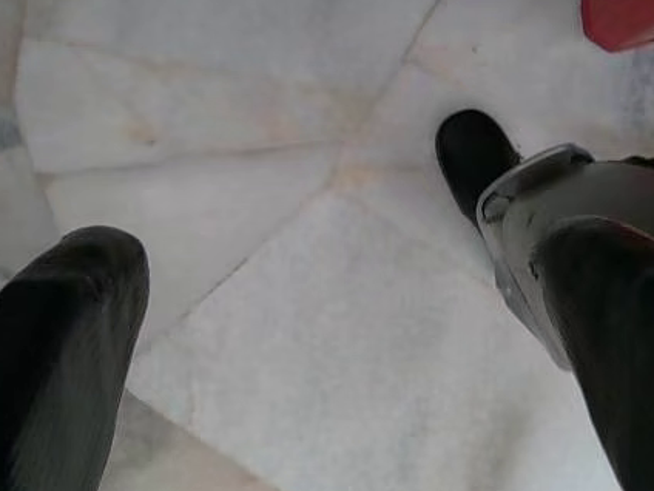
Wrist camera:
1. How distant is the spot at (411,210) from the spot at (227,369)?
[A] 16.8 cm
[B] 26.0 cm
B
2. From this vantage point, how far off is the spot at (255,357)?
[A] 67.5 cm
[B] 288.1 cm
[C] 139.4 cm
A
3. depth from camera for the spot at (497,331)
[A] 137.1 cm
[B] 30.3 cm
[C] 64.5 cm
C
